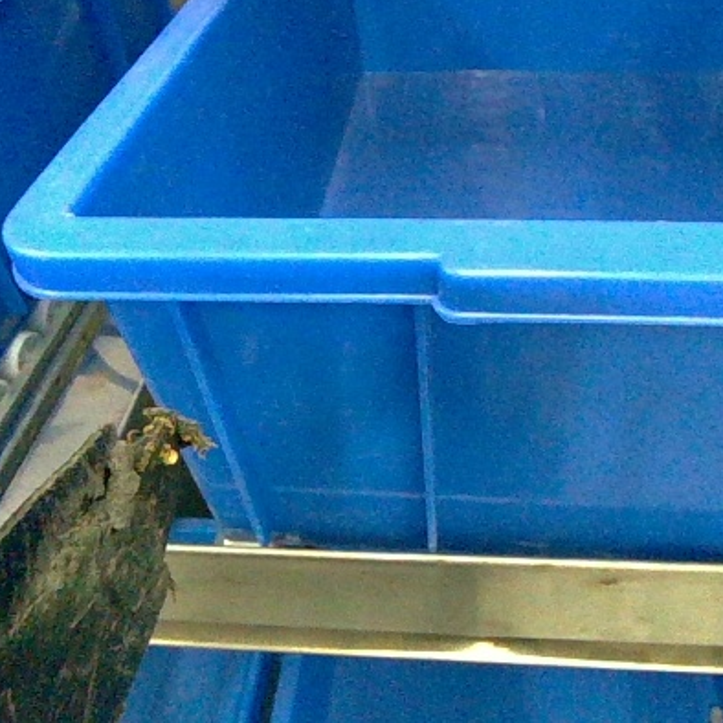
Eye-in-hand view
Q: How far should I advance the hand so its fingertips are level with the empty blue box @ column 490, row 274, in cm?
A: 6.9 centimeters
